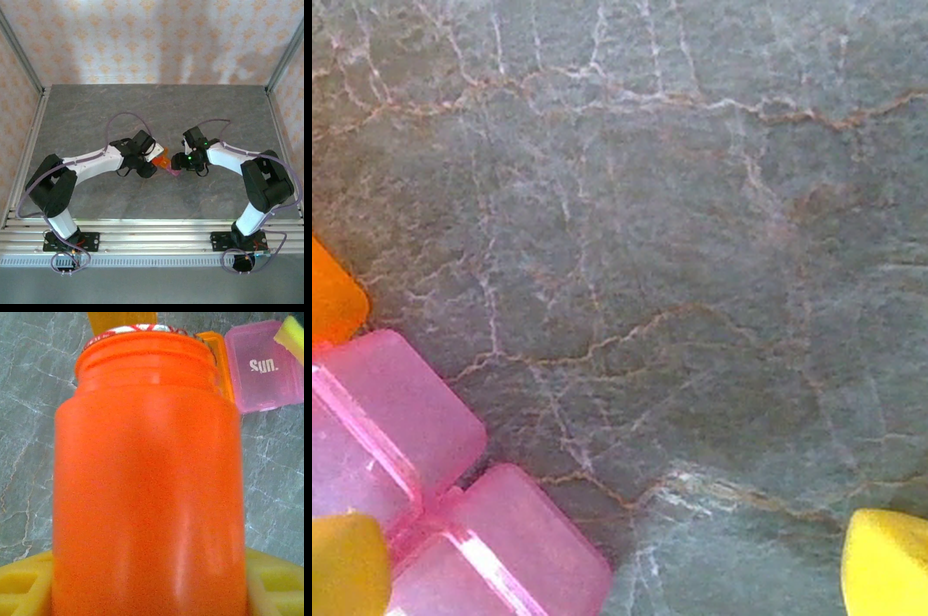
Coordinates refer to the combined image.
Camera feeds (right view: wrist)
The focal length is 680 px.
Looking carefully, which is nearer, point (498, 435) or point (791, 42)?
point (791, 42)

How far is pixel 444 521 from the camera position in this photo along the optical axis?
9.1cm

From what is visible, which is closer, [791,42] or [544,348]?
[791,42]

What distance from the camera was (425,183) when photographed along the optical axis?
0.103m

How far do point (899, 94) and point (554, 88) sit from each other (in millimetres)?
45

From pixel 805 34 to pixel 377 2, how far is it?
62mm

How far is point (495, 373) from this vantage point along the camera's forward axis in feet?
0.351

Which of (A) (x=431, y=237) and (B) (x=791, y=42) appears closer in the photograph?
(B) (x=791, y=42)

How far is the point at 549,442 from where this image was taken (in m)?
0.107

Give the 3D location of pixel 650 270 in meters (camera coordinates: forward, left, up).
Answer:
(0.095, -0.004, 0.005)

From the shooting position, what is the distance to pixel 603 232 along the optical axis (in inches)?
3.79

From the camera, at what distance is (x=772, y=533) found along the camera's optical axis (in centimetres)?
9.9

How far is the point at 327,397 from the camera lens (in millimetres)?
91

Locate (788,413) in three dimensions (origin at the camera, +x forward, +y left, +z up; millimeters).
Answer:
(94, -23, -14)

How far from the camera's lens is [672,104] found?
89mm

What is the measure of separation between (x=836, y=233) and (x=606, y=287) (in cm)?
3.2
